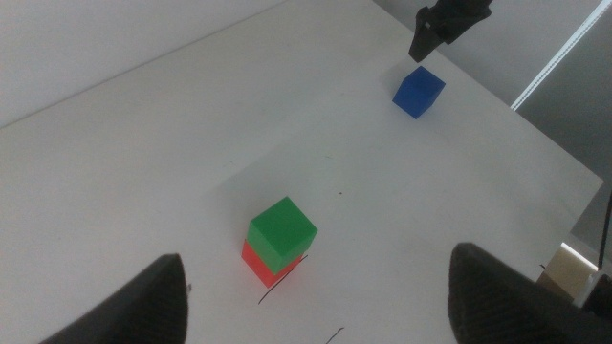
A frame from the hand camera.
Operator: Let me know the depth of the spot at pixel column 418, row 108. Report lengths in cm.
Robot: 69.2 cm
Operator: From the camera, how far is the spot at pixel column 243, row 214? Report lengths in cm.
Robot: 55.5 cm
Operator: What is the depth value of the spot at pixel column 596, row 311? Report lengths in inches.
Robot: 17.6 in
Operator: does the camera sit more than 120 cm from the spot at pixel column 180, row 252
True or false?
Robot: false
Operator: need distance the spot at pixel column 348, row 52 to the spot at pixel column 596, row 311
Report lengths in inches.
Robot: 20.9 in
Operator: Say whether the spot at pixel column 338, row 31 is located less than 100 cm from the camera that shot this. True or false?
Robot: true
